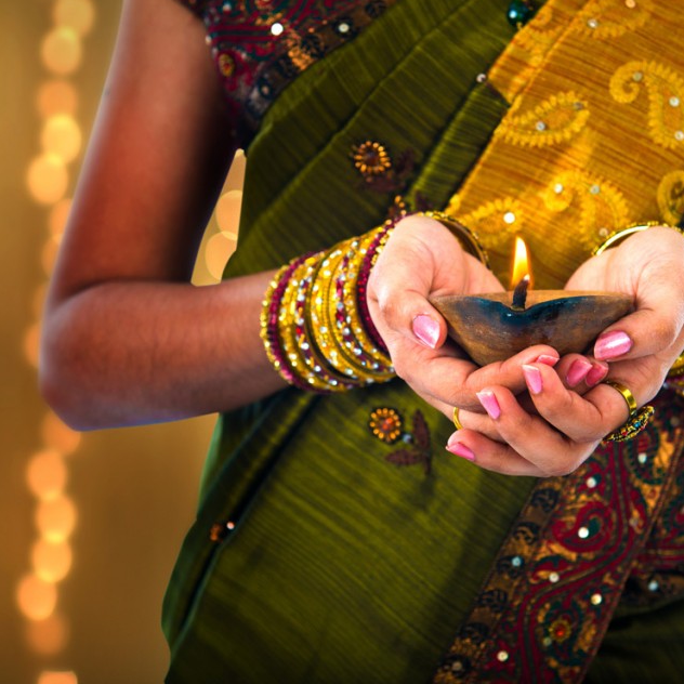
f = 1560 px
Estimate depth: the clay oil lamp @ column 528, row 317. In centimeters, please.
61 cm or so.
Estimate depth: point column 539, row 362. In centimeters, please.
61 cm or so.
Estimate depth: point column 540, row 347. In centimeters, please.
62 cm or so.
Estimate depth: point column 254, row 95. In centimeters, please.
84 cm or so.
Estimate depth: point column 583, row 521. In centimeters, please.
79 cm or so.
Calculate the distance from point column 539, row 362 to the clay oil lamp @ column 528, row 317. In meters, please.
About 0.02 m, straight-line.
